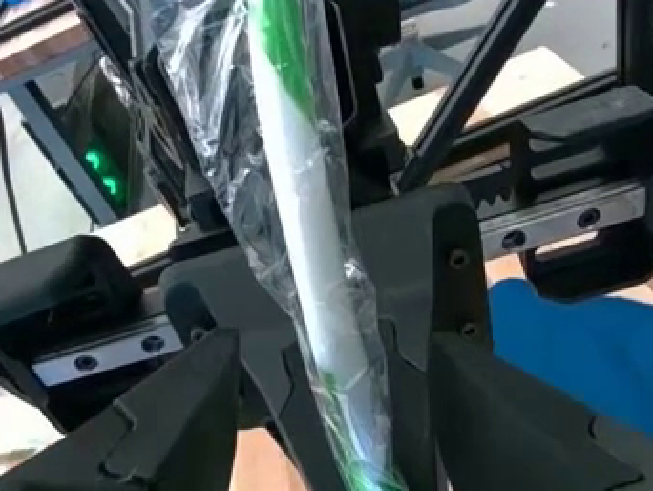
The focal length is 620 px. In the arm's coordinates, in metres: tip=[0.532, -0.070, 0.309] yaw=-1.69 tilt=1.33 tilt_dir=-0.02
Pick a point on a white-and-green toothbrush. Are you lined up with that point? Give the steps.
White-and-green toothbrush: at (308, 199)
Where the gripper would land if it went straight down: (340, 369)
Gap right in the picture ≈ 0.005 m (as if seen from straight overhead; perspective puts the point's pixel left of the landing spot)
Gap up in the picture ≈ 0.005 m
Picture right, in the arm's axes = (cos(yaw), sin(yaw)) = (cos(-1.69), sin(-1.69)) = (-0.119, -0.993)
Picture up, in the arm's axes = (-sin(yaw), cos(yaw)) = (0.993, -0.119)
Move = gap right * picture right + gap up * picture up = 0.005 * (-0.119, -0.993) + 0.005 * (0.993, -0.119) = (0.004, -0.006) m
New position = tip + move = (0.532, -0.070) + (0.004, -0.006) = (0.536, -0.076) m
Length of the move = sqrt(0.004^2 + (-0.006)^2) = 0.007 m
Lined up (within 0.02 m)? 0.007 < 0.02, so yes
